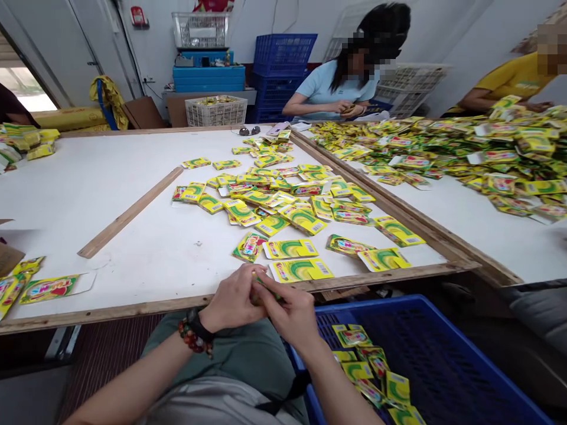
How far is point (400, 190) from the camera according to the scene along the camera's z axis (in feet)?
3.43

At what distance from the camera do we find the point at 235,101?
183.3 cm

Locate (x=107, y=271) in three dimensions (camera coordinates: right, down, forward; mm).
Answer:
(-377, 176, 303)

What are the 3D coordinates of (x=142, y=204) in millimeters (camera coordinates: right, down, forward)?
(-417, -32, 458)

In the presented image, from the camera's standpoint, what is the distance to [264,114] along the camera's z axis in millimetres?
2350

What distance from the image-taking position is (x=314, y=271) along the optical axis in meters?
0.44

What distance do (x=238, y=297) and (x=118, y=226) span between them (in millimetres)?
385

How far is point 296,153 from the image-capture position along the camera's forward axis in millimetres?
936

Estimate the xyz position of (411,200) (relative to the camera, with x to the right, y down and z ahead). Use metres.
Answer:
(0.521, -0.068, 1.073)

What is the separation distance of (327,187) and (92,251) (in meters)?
0.70

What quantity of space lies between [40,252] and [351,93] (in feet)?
5.57

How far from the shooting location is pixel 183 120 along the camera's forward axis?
6.178 feet

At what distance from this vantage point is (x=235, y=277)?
0.30m

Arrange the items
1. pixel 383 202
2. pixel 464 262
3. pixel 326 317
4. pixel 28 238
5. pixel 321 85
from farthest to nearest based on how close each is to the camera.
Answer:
pixel 321 85 > pixel 326 317 > pixel 383 202 > pixel 464 262 > pixel 28 238

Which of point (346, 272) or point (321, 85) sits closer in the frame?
point (346, 272)

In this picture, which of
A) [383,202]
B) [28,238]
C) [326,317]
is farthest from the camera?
[326,317]

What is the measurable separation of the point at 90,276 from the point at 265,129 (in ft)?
3.94

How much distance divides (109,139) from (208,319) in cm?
122.6

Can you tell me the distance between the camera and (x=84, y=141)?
2.262 ft

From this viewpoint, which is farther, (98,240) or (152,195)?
(152,195)

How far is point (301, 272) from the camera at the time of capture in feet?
1.41

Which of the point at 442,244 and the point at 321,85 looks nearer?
the point at 442,244

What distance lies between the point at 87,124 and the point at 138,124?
19.12 inches
